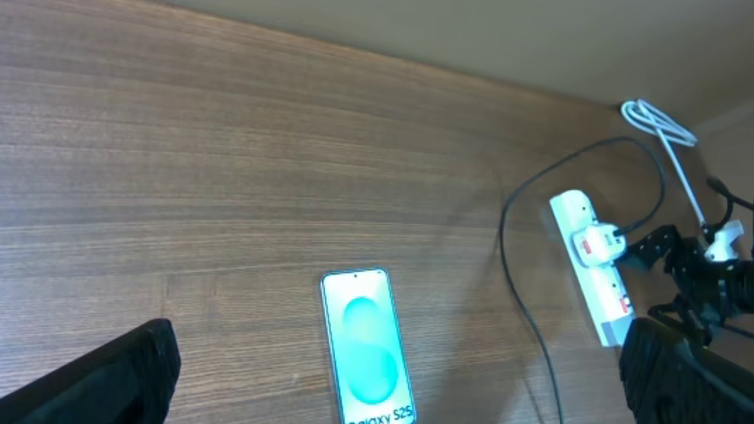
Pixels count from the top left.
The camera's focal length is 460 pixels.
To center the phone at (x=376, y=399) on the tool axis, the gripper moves 0.024m left and 0.282m down.
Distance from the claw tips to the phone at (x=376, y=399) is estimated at 0.352m.
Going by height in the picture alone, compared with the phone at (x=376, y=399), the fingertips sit higher.
